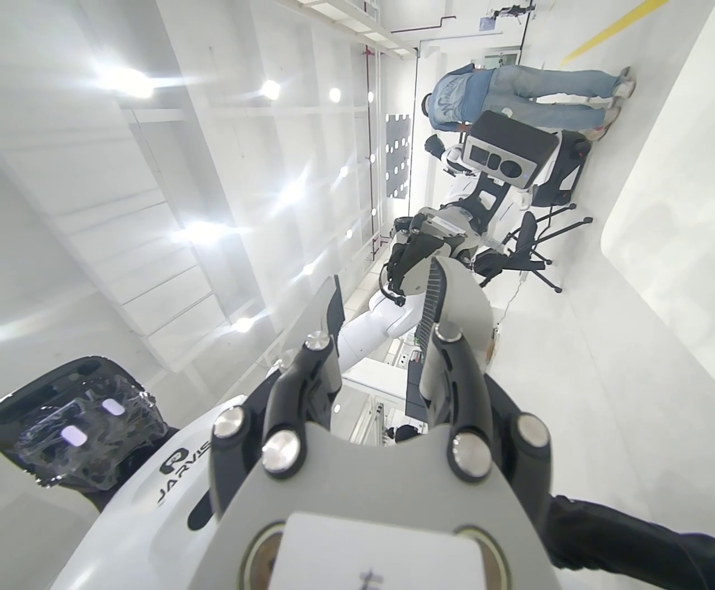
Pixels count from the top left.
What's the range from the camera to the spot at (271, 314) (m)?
4.713 meters.
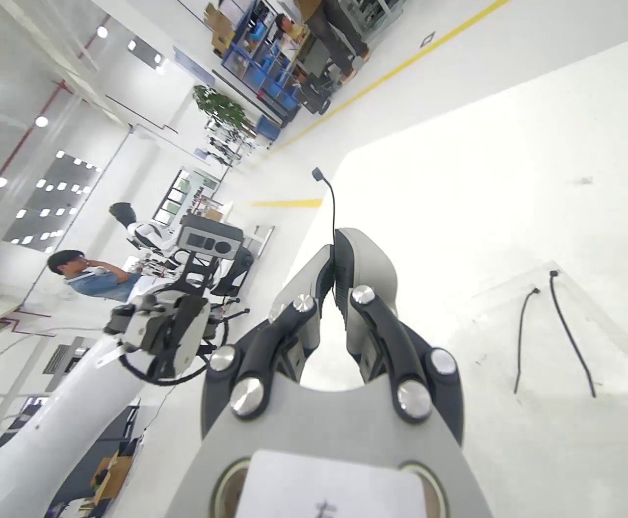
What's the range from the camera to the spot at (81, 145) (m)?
4.876 meters.
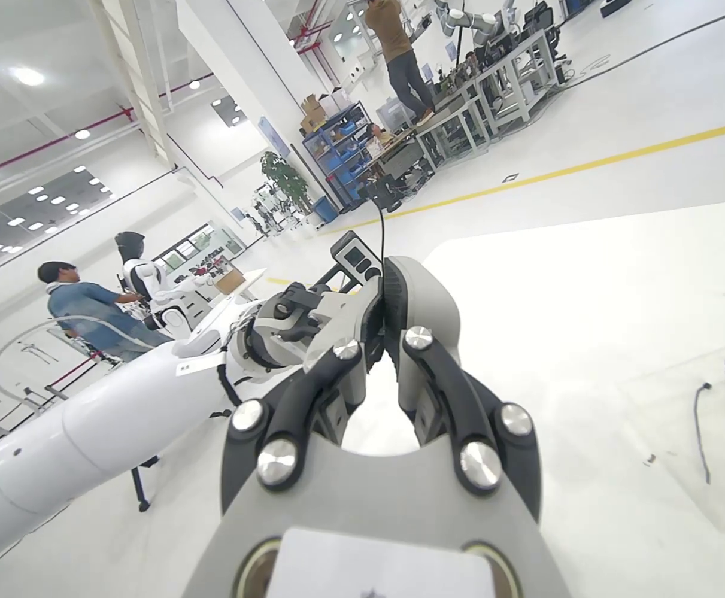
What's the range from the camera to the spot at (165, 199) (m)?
5.707 meters.
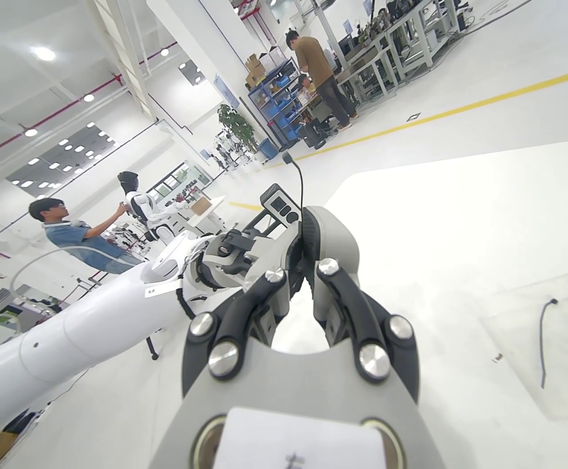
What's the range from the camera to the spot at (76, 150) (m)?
4.959 meters.
